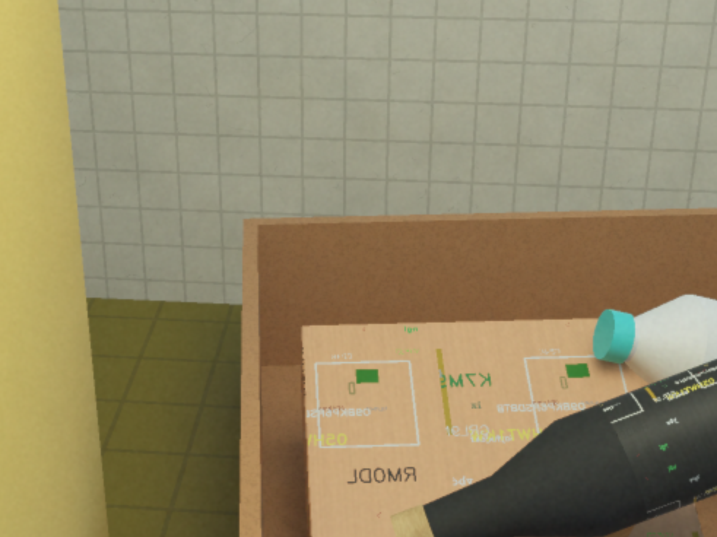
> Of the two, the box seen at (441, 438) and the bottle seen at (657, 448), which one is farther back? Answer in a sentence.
Given the box seen at (441, 438) and the bottle seen at (657, 448), the farther one from the lens is the box.
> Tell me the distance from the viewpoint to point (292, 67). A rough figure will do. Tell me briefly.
Point (292, 67) appears at a camera distance of 120 centimetres.
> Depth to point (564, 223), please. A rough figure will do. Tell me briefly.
The camera sees point (564, 223) at a depth of 91 centimetres.
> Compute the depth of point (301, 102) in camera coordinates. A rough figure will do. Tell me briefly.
Point (301, 102) lies at roughly 121 centimetres from the camera.
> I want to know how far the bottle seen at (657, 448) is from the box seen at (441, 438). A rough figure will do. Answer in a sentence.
Taking depth into account, the bottle seen at (657, 448) and the box seen at (441, 438) are 15 centimetres apart.
